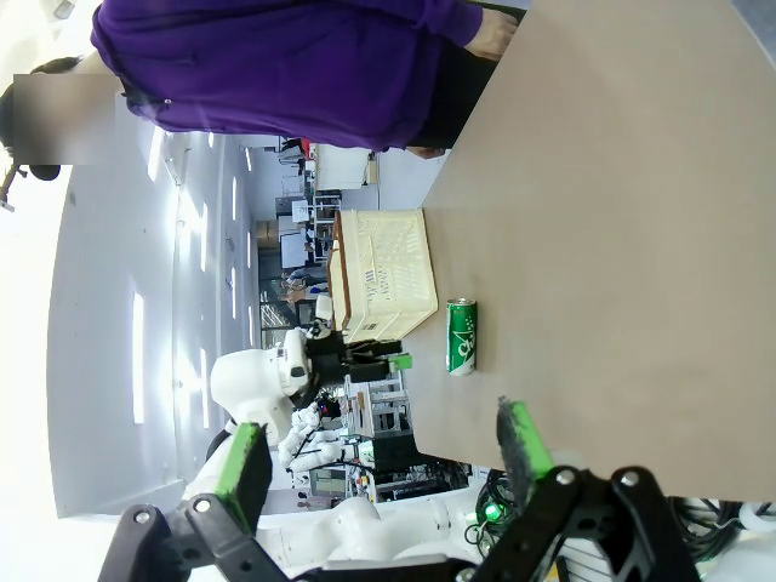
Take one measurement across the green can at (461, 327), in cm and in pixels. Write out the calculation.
True size ~ 14.3 cm
Edges: (461, 375), (462, 299)
Size in the image = sqrt((462 - 461)**2 + (375 - 299)**2) = 76 px
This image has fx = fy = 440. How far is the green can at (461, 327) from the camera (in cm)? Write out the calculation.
Depth = focal length * true size / size in the image = 440 * 14.3 / 76 = 82.8 cm
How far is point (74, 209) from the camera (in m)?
2.21
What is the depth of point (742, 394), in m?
0.25
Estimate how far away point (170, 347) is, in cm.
405.9
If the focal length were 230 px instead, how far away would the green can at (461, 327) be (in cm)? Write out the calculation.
Depth = focal length * true size / size in the image = 230 * 14.3 / 76 = 43.3 cm
